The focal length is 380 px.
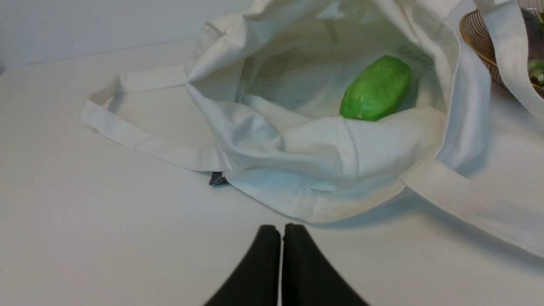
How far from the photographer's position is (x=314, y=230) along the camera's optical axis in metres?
0.286

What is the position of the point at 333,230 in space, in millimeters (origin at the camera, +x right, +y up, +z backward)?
(45, -54, -285)

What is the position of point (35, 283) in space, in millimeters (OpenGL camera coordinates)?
(-166, -88, -269)

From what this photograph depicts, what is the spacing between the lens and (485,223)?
25.9 cm

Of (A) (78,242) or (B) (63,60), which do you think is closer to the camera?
(A) (78,242)

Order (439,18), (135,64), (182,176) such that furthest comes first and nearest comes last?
(135,64) > (182,176) > (439,18)

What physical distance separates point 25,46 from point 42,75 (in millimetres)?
52

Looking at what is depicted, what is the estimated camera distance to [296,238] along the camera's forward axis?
10.5cm

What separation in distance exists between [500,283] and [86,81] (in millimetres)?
470

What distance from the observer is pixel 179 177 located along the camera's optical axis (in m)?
0.338

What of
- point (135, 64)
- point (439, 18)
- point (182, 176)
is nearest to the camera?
point (439, 18)

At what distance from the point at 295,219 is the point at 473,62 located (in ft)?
0.531

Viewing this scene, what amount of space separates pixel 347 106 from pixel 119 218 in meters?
0.210

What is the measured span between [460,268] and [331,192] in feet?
0.322

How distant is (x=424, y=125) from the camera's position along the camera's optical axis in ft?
0.919

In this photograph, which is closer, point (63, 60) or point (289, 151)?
point (289, 151)

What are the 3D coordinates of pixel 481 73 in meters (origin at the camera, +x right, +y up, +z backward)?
(0.134, 0.054, -0.249)

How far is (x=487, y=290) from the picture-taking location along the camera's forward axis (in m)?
0.244

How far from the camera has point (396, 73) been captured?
0.330 meters

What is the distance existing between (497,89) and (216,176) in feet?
0.991

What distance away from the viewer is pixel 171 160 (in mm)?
352

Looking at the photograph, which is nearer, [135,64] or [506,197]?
[506,197]

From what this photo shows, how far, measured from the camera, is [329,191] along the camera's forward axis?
28.9 cm
